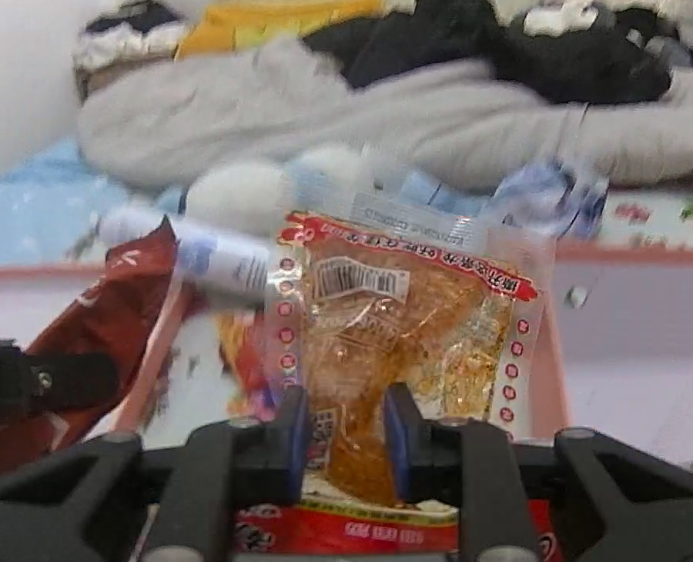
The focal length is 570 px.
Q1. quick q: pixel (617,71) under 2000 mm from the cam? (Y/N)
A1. Y.

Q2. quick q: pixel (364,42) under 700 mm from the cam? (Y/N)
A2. N.

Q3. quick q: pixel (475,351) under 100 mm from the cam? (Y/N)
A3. N.

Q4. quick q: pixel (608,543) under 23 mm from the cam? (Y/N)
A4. N.

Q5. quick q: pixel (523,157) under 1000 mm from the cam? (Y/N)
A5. Y.

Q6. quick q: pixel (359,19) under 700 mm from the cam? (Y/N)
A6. N.

